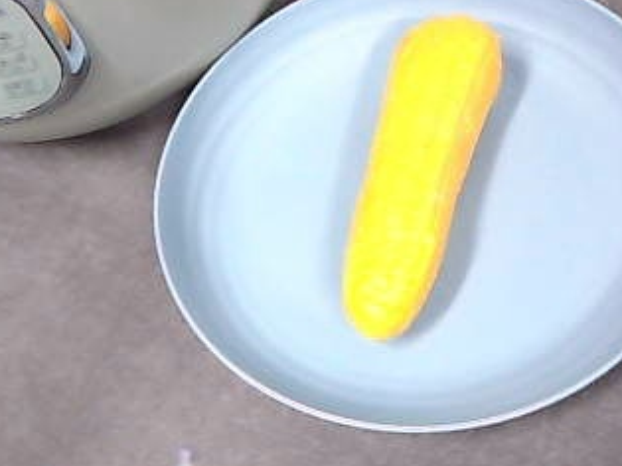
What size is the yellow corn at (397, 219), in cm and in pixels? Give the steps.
Real span ≈ 12.9 cm
Opposite edges: (361, 330), (464, 16)
Apparent span = √((464 − 361)² + (330 − 16)²) = 330 px
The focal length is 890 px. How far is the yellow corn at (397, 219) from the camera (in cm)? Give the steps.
Depth = focal length × real span ÷ apparent span = 890 × 12.9 ÷ 330 = 34.8 cm
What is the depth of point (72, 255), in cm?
38.9
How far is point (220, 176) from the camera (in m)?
0.376
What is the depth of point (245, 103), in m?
0.382
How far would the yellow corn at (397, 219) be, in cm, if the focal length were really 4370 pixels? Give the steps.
Depth = focal length × real span ÷ apparent span = 4370 × 12.9 ÷ 330 = 170.8 cm
